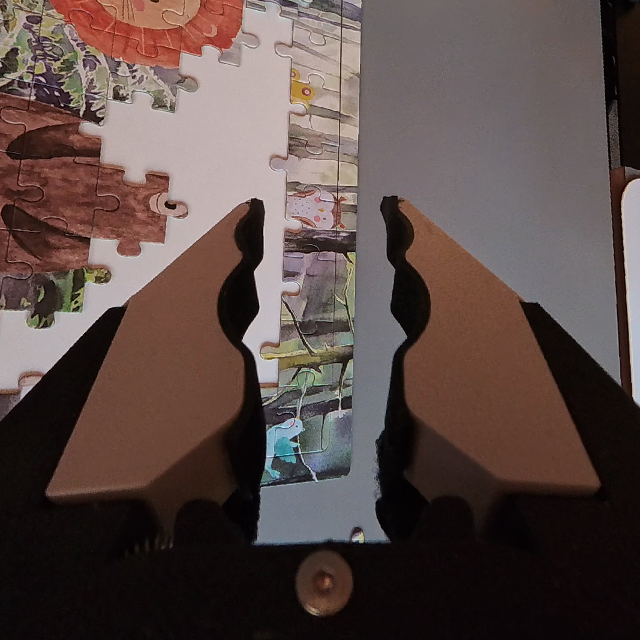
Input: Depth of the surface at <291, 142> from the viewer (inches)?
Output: 10.3 in
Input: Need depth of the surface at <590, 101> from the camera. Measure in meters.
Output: 0.368 m
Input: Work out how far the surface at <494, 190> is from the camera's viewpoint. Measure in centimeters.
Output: 32.4 cm
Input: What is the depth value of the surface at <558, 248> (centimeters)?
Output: 34.9 cm
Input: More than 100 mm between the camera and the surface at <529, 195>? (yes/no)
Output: yes
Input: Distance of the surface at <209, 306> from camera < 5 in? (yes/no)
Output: yes
